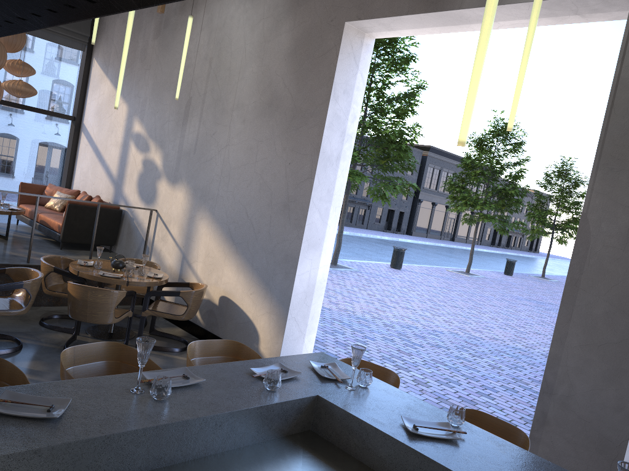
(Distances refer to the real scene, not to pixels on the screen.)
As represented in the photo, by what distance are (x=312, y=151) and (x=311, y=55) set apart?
3.45ft

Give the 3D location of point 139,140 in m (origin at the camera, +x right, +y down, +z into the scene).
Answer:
(-2.66, -1.44, 8.29)

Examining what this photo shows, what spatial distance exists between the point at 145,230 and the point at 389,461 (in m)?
6.34

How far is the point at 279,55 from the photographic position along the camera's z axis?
20.2 ft

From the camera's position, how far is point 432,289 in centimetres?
1584

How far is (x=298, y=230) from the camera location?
5.74m

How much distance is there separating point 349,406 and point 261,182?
3.95m

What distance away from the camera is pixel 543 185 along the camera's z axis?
27.7 meters

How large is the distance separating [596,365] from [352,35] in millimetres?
3843

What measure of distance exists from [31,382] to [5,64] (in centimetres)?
545

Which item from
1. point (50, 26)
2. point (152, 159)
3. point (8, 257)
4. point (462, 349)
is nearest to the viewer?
point (50, 26)

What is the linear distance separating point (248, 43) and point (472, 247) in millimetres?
17683

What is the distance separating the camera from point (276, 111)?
242 inches

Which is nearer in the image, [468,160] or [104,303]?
[104,303]

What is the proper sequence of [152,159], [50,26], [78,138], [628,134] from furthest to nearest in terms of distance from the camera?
[78,138], [152,159], [628,134], [50,26]

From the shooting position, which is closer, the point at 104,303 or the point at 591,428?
the point at 591,428

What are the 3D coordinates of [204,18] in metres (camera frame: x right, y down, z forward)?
(-1.48, -2.92, 7.32)

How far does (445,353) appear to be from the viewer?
8.70 meters

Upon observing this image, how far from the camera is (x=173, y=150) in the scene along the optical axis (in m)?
7.59

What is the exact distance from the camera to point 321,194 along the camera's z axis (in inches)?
226

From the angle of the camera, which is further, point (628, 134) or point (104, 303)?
point (104, 303)

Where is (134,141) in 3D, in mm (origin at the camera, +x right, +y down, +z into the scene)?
(-2770, -1444, 8399)

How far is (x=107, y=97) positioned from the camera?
9201 millimetres
